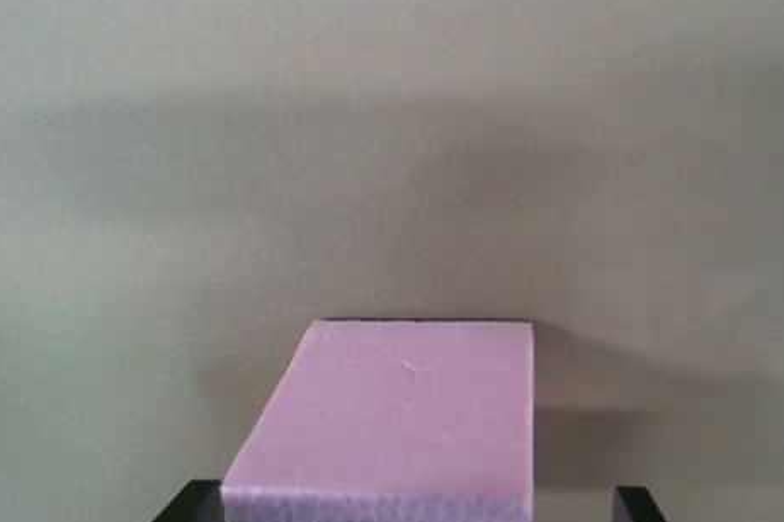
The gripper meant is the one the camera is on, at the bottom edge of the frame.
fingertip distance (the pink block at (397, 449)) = 4.4 centimeters.
